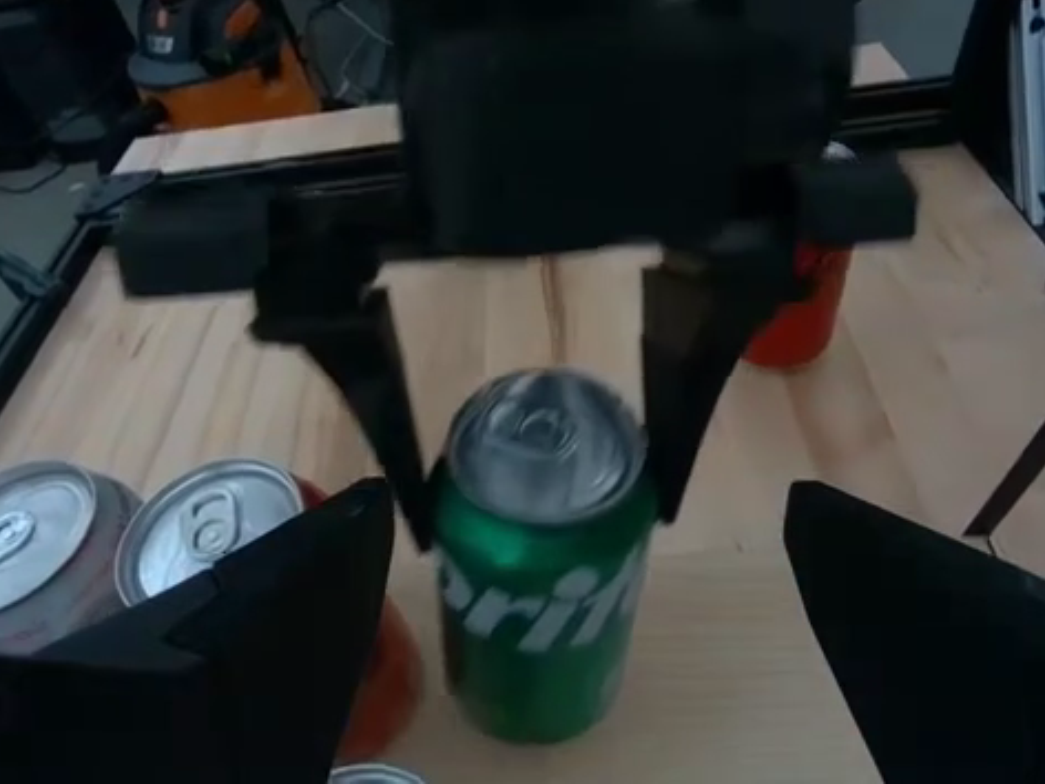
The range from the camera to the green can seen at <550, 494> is 18 cm.
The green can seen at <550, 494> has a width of 6 cm.
